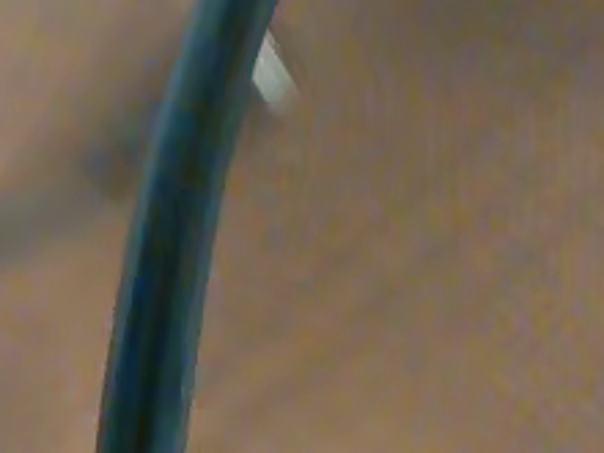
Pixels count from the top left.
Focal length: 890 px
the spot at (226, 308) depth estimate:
0.17 m
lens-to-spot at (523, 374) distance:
0.16 m
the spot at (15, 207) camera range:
0.19 m
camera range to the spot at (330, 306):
0.17 m
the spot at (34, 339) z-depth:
0.18 m
